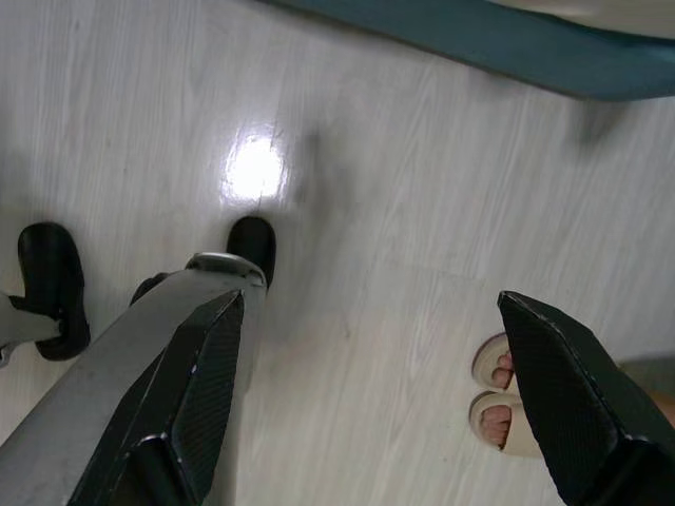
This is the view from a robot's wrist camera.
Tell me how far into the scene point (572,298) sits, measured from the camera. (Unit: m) Approx. 0.697 metres.
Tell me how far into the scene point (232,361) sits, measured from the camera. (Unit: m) Approx. 0.101 metres.
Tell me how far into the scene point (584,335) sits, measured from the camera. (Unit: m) Approx. 0.085 metres.
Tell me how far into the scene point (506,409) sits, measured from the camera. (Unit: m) Approx. 0.700 metres.
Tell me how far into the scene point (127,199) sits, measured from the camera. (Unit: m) Approx. 0.584 metres.
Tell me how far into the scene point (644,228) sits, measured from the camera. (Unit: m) Approx. 0.689 metres.
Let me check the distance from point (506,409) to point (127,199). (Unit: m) Approx. 0.667 metres.
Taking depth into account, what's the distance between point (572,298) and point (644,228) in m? Approx. 0.162 metres.
